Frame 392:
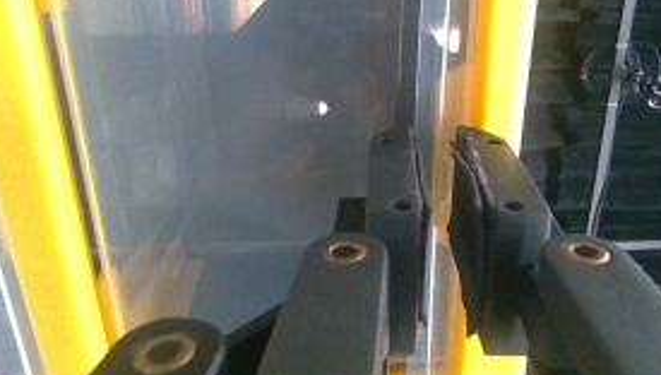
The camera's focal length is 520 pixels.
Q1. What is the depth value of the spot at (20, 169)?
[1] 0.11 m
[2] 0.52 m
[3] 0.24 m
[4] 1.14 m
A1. 1

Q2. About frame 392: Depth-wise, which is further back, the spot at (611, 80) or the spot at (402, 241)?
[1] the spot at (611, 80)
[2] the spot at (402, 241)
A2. 1

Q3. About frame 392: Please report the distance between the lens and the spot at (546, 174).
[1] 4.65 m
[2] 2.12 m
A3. 2

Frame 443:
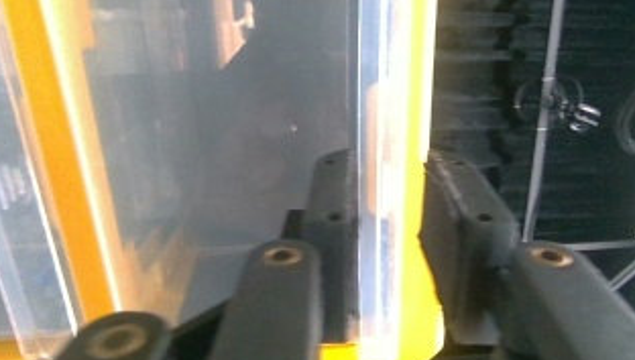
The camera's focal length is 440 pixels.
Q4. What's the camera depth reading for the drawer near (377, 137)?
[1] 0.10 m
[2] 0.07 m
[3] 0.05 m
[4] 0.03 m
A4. 1

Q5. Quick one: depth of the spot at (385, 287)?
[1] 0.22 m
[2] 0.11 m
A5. 2

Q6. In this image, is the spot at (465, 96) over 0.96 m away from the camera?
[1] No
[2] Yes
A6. 2

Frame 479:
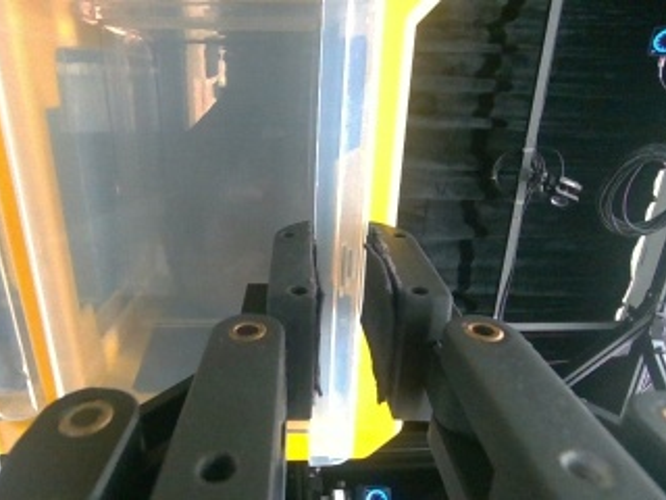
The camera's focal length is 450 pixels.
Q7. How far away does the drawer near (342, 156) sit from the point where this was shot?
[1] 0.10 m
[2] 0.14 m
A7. 1

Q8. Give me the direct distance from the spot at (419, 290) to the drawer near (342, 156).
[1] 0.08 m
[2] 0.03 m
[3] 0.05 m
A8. 2

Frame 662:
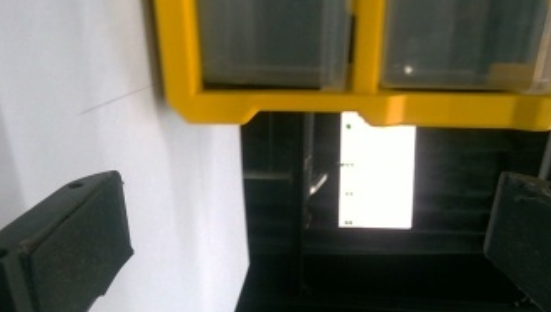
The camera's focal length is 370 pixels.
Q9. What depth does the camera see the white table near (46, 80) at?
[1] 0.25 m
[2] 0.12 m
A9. 2

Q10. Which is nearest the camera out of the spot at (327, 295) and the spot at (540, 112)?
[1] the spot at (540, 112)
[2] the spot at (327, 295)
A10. 1

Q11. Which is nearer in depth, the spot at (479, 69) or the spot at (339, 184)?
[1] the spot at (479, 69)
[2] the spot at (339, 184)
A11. 1

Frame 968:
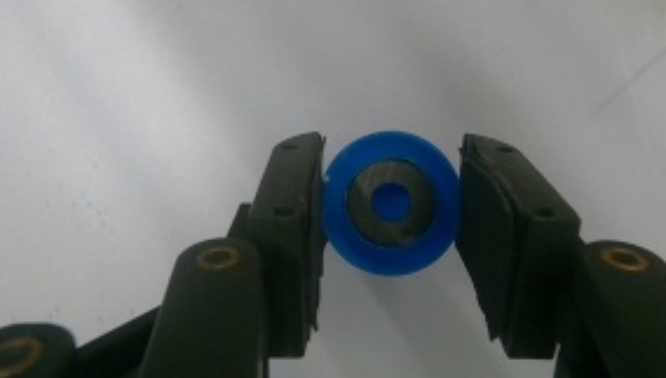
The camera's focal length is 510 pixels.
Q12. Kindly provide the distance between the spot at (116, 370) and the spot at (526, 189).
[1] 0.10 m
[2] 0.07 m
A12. 2

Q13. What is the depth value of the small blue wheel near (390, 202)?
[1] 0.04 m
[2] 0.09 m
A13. 2

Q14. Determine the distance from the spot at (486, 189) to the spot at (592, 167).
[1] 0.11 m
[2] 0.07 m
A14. 2

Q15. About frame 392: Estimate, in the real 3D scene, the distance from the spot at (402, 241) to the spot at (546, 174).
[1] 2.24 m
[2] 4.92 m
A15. 1

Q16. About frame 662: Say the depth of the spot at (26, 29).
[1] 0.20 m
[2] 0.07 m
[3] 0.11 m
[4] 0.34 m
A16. 3

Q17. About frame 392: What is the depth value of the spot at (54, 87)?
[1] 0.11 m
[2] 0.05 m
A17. 1

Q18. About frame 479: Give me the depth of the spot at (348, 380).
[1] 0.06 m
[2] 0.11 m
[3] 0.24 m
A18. 2

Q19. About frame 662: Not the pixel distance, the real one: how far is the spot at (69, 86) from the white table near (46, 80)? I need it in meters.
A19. 0.01 m

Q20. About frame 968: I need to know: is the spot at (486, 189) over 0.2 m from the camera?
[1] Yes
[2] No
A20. 2

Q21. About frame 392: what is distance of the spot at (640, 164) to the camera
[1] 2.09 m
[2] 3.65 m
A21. 1

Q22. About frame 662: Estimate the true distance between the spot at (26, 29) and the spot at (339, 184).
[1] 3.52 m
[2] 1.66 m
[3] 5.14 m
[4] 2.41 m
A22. 2

